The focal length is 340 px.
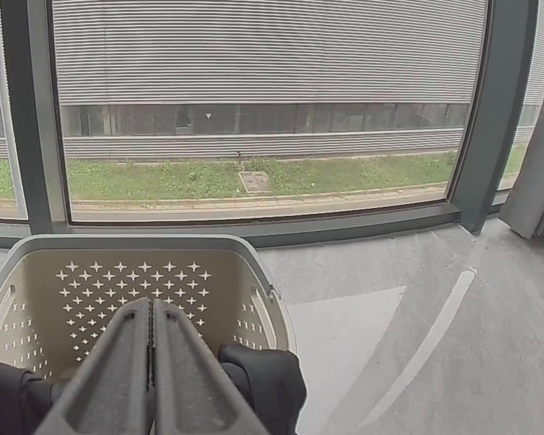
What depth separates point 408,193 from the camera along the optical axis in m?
1.336

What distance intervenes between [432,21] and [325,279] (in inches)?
33.30

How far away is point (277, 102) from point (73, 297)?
722 millimetres

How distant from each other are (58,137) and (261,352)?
74.9 cm

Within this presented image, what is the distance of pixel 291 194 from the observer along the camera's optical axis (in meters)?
1.143

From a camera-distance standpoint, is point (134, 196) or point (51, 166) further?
point (134, 196)

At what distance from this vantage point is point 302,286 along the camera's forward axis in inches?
39.04

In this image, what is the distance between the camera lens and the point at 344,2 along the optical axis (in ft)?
2.778

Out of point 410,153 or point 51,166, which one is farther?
point 410,153

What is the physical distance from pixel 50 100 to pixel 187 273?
55.3 centimetres

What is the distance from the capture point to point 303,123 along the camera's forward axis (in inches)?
39.77

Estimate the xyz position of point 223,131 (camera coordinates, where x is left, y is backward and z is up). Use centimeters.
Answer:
(12.9, -93.8, 24.0)

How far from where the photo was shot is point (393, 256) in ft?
3.811

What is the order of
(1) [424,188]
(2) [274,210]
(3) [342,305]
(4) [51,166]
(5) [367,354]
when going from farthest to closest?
(1) [424,188] → (2) [274,210] → (3) [342,305] → (5) [367,354] → (4) [51,166]

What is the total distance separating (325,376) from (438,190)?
0.925 m

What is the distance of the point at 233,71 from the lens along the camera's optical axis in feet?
2.786

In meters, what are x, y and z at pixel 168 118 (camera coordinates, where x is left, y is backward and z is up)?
(0.272, -0.860, 0.264)

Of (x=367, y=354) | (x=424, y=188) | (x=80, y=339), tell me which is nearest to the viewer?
(x=80, y=339)

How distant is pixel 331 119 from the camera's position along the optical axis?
40.77 inches

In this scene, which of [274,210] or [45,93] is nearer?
[45,93]

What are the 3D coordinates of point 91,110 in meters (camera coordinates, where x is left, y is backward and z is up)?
(0.465, -0.772, 0.273)

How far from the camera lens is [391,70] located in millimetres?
1018

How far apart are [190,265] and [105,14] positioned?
24.70 inches
